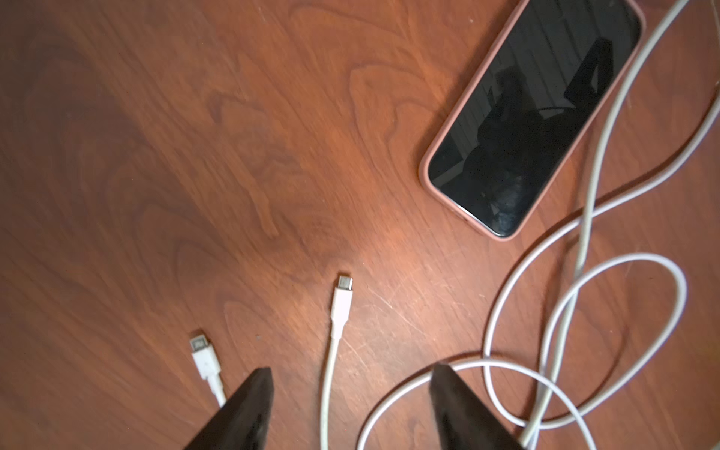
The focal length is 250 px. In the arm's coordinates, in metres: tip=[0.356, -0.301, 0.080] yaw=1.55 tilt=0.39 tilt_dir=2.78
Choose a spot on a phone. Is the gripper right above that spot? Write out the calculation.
Phone: pixel (533, 116)
Where the gripper would land: (342, 309)
Error right in the picture ≈ 0.121 m
Error up in the picture ≈ 0.110 m
Picture right, in the arm's axes = (cos(yaw), sin(yaw)) = (cos(1.55), sin(1.55)) = (0.021, 1.000)
Picture up, in the arm's axes = (-sin(yaw), cos(yaw)) = (-1.000, 0.021)
Move = error right × picture right + error up × picture up = 0.121 × (0.021, 1.000) + 0.110 × (-1.000, 0.021) = (-0.107, 0.123) m
Goal = tip + move = (0.356, -0.301) + (-0.107, 0.123) = (0.249, -0.178) m
Distance to move = √((-0.107)² + 0.123²) = 0.163 m
Lined up (within 0.02 m)? 0.163 ≥ 0.02, so no
